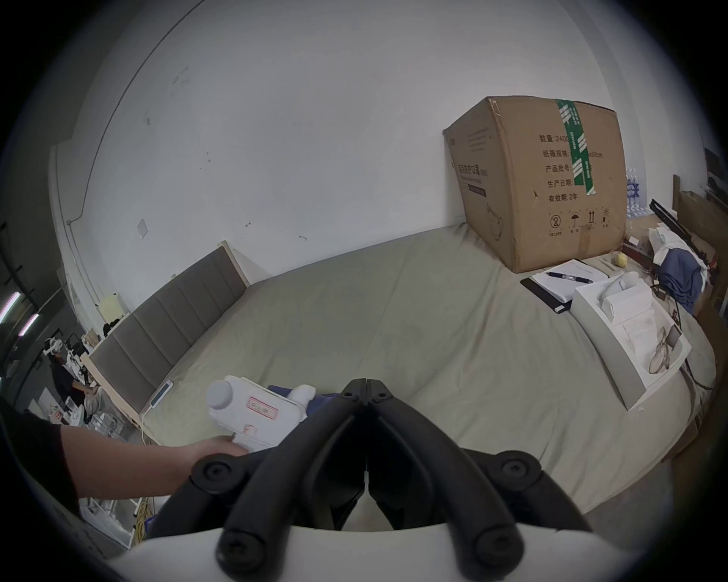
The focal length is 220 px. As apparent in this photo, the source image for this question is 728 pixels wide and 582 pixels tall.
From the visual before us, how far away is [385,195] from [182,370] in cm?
131.7

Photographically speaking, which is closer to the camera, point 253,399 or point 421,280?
point 253,399

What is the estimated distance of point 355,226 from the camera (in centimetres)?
116.0

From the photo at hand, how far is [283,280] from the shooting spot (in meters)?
1.199

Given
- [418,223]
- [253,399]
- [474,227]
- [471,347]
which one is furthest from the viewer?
[418,223]

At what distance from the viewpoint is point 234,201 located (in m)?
1.159

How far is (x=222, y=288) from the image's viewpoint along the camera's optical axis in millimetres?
1218

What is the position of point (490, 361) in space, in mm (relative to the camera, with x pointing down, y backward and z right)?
(132, -349, 240)

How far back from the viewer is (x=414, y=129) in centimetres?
84.9

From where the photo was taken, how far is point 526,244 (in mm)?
490

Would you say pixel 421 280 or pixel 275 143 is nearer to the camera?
pixel 421 280

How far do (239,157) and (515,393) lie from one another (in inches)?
62.69

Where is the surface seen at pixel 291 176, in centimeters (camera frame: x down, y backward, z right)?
(-64.3, -104.9, -40.2)

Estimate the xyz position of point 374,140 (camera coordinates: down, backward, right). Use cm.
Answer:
(-75.6, -90.5, 5.3)

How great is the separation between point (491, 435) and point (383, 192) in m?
1.091

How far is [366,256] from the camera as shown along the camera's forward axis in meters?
1.058

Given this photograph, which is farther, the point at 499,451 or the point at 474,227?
the point at 474,227

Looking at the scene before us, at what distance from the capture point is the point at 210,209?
1204 millimetres

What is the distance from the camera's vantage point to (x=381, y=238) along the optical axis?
1.175m

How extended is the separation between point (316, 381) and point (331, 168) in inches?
39.98

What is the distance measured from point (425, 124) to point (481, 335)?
3.297 ft

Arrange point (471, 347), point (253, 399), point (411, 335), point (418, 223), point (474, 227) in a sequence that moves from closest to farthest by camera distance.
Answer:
point (253, 399) → point (471, 347) → point (411, 335) → point (474, 227) → point (418, 223)

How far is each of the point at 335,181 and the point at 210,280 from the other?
38.16 inches
